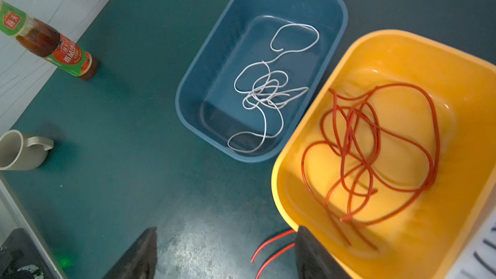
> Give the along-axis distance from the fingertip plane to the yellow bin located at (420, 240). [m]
0.079 metres
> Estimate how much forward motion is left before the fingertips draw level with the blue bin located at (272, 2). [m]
0.341 metres
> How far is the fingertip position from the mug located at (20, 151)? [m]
0.425 metres
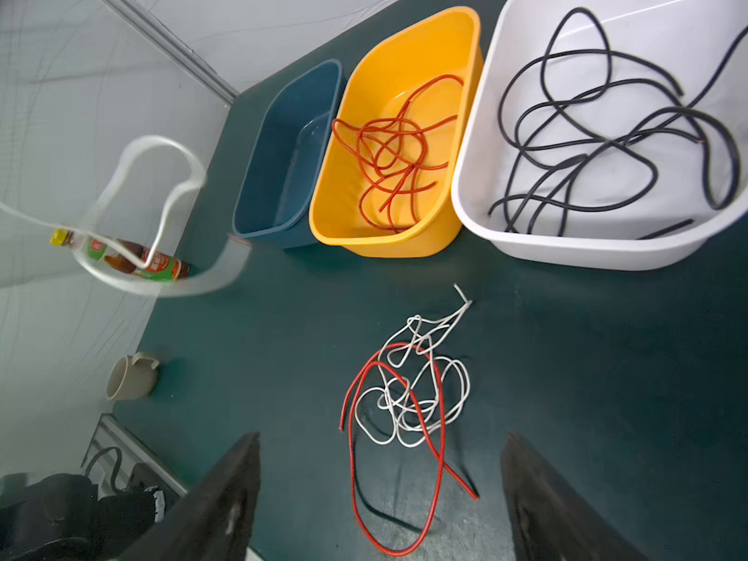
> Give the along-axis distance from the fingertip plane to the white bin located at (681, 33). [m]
0.243 metres
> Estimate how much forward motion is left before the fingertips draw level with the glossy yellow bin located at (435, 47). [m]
0.377 metres
